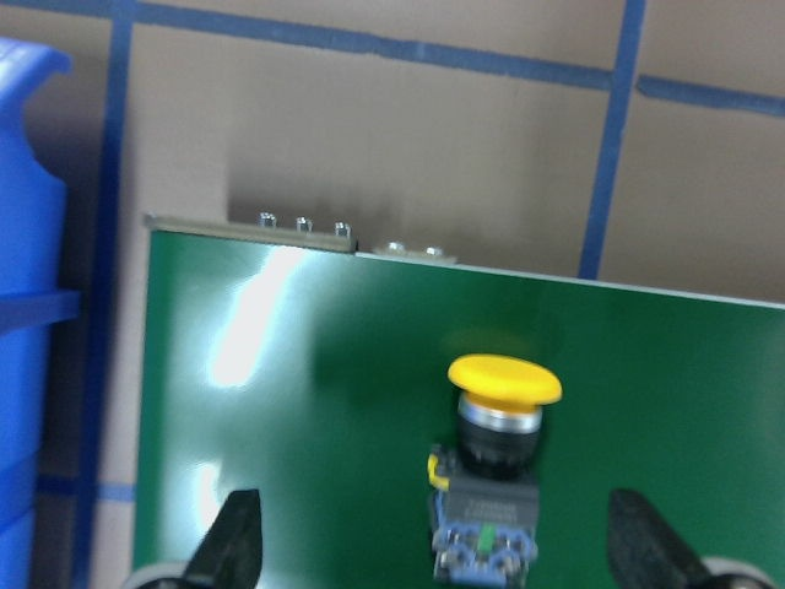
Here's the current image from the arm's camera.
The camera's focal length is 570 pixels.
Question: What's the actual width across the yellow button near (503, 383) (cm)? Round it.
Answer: 2 cm.

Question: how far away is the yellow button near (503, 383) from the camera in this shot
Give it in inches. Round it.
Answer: 8 in.

